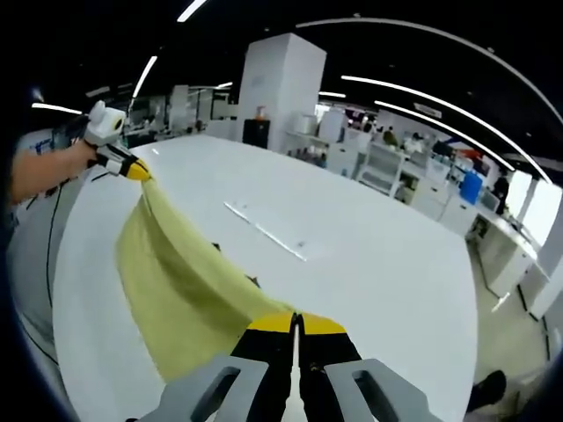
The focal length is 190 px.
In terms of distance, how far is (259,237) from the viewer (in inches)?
15.72

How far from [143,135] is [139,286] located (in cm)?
546.3

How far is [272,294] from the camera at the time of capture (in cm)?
28.2

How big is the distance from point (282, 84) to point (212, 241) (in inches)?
111.86

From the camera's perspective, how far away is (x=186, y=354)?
0.547ft

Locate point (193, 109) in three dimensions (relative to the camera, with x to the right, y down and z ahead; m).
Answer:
(-2.995, -3.554, 4.335)

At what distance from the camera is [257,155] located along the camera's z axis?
3.329ft

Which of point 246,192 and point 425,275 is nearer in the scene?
point 425,275

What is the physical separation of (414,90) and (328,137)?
10.802ft

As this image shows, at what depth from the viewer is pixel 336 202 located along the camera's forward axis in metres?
0.607

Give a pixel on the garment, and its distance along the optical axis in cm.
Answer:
(180,281), 22.7 cm

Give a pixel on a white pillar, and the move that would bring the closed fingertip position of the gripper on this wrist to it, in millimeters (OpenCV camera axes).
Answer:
(277, 83), offset (-211, -2213, 2097)

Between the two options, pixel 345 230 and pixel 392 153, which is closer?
pixel 345 230

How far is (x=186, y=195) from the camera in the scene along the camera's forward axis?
0.515 metres

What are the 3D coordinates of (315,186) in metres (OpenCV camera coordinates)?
(0.095, -0.147, 0.705)

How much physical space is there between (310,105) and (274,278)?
336.7cm

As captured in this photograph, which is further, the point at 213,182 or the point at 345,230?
the point at 213,182

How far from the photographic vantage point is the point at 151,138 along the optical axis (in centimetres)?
358.7

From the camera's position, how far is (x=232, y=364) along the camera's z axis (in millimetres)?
54
